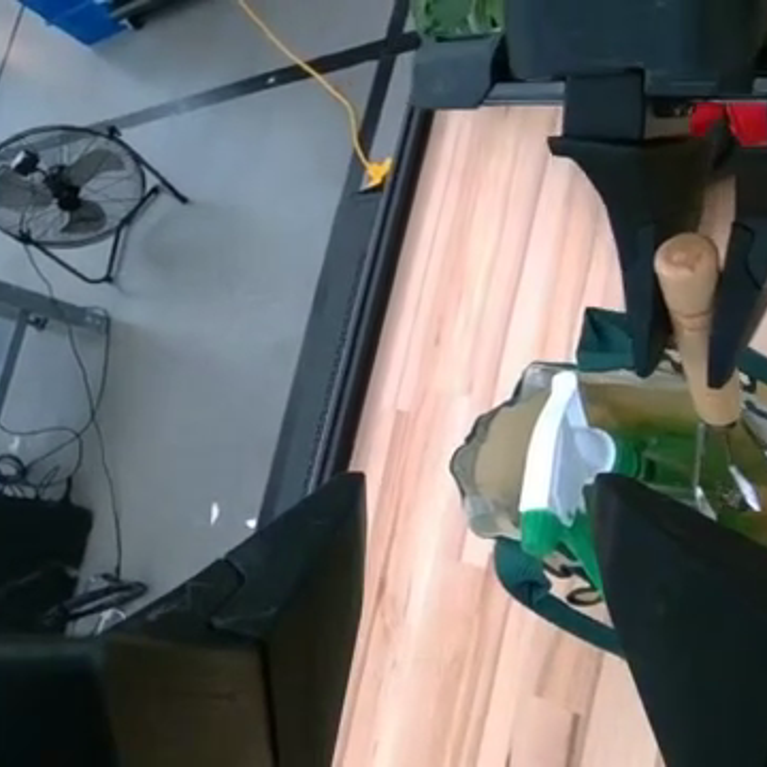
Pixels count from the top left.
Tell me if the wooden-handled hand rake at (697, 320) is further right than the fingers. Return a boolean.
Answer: True
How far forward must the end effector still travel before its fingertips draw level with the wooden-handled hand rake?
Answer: ~97 millimeters.
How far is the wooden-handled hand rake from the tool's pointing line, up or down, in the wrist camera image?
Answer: Up: 6 millimeters.
